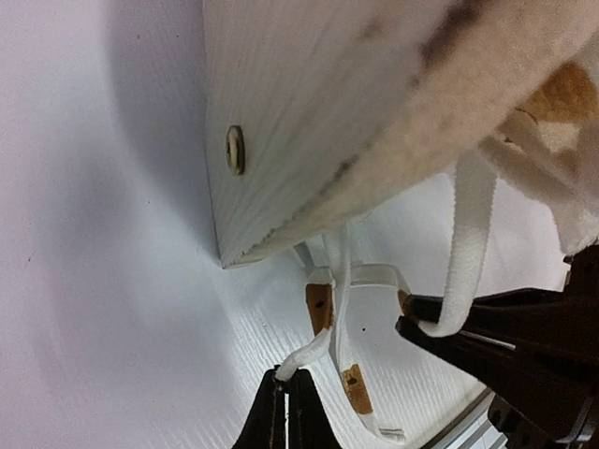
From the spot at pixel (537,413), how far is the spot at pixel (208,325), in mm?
About 148 millimetres
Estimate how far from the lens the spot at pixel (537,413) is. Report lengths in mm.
About 69 millimetres
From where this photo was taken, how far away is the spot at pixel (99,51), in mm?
About 164 millimetres
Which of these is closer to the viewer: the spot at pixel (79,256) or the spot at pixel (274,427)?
The spot at pixel (274,427)
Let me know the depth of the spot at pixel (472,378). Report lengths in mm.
About 190 millimetres
